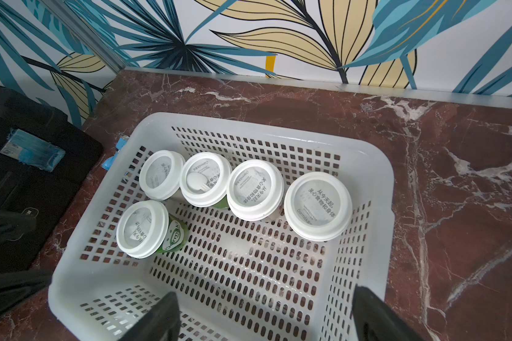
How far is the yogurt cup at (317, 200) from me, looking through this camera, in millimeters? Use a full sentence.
The yogurt cup at (317, 200) has a depth from the camera of 224 mm.
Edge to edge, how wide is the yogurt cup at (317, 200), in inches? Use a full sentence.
To grasp the yogurt cup at (317, 200), the gripper must open about 2.7 in.
